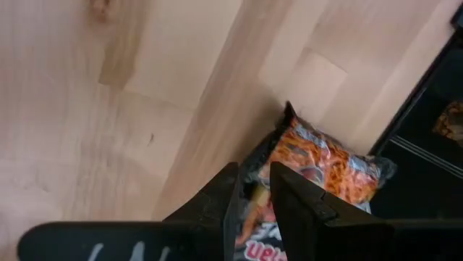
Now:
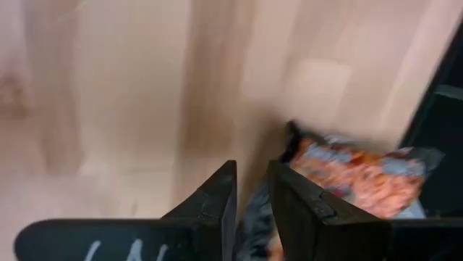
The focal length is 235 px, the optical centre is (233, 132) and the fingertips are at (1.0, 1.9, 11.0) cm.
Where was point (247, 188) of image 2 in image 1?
[240, 151]
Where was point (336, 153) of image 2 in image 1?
[315, 138]
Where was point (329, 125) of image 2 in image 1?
[318, 121]
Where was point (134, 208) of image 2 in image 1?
[152, 137]
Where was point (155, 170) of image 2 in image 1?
[180, 108]
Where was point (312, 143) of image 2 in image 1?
[298, 123]
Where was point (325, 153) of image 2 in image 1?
[307, 135]
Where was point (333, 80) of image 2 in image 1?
[331, 82]
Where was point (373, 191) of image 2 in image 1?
[341, 179]
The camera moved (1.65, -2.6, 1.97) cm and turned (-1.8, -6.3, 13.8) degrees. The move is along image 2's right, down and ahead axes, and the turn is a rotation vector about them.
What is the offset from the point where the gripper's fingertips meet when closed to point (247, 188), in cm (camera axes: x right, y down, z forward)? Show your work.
Same point in image 1: (240, 151)
Lens distortion: small
Without the rotation = (240, 151) rotated by (1.8, 6.3, -13.8) degrees = (269, 138)
Shift in y = 138 − 188 = -50 px
Pixels from centre = 138 − 132 = 6 px
Depth = (focal length × move down − pixels from centre × move ahead) ÷ shift = (235 × (-2.6) − 6 × 1.97) ÷ (-50) = (-611 − 11.82) ÷ (-50) = -622.82 ÷ (-50) = 12.5 cm
Right of the camera = (x − centre x) × depth ÷ focal length = (247 − 233) × 12.5 ÷ 235 = 0.7 cm
Down from the camera = (y − centre y) × depth ÷ focal length = (188 − 132) × 12.5 ÷ 235 = 3.0 cm
From the fingertips = (right, down, depth) − fingertips = (0.7, 3.0, 12.5) − (1.0, 1.9, 11.0) = (-0.3, 1.1, 1.5) cm
If I closed now, would that point be between the fingertips? maybe
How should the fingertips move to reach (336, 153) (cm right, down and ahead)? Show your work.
Same point in image 1: (315, 138)
Lens distortion: small
Without the rotation = (315, 138) rotated by (1.8, 6.3, -13.8) degrees = (343, 107)
Shift in y = 107 − 153 = -46 px
Pixels from centre = 107 − 132 = -25 px
Depth = (focal length × move down − pixels from centre × move ahead) ÷ shift = (235 × (-2.6) − (-25) × 1.97) ÷ (-46) = (-611 − (-49.25)) ÷ (-46) = -561.75 ÷ (-46) = 12.2 cm
Right of the camera = (x − centre x) × depth ÷ focal length = (336 − 233) × 12.2 ÷ 235 = 5.3 cm
Down from the camera = (y − centre y) × depth ÷ focal length = (153 − 132) × 12.2 ÷ 235 = 1.1 cm
From the fingertips = (right, down, depth) − fingertips = (5.3, 1.1, 12.2) − (1.0, 1.9, 11.0) = (4.3, -0.8, 1.2) cm
If I closed now, would that point be between the fingertips? maybe
